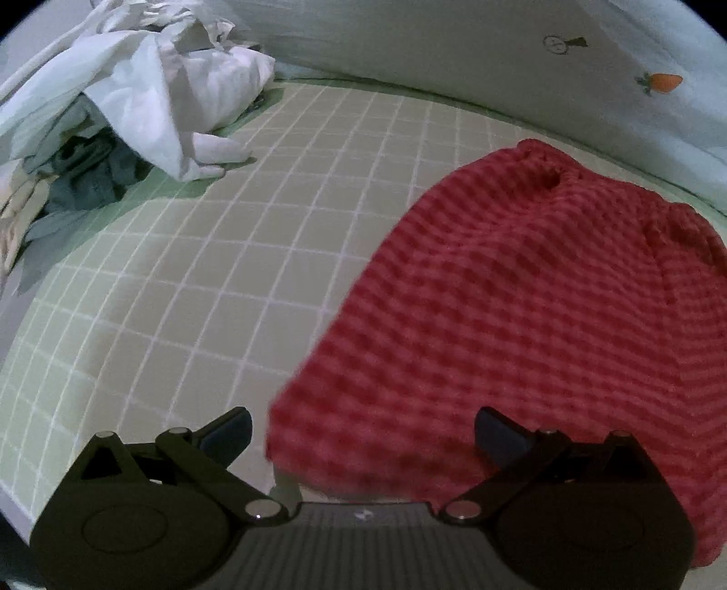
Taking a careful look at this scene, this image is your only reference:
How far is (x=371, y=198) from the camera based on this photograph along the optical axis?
26.8 cm

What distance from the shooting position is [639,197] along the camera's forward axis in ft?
0.818

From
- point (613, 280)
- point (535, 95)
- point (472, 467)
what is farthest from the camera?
point (535, 95)

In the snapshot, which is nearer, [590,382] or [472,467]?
[472,467]

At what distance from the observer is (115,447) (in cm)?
7.5

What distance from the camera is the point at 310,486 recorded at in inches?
6.39

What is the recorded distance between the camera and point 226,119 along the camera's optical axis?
0.335m

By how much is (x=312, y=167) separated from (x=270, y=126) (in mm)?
119

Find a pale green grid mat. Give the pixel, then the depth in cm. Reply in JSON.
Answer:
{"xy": [205, 272], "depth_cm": 23.8}

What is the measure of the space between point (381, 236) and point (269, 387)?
0.136m

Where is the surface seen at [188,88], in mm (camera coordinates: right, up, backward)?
(-184, 264, -260)

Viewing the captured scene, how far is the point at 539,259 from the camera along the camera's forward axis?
0.222 metres

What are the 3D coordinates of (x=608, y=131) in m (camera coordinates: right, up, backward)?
(0.317, 0.260, -0.293)

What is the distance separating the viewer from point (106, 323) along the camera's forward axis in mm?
221

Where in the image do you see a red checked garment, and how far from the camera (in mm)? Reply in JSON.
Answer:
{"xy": [523, 295], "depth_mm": 216}

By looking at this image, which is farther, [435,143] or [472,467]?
[435,143]

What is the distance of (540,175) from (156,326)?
34.6 cm

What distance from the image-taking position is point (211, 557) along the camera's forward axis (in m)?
0.044

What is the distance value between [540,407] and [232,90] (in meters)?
0.441
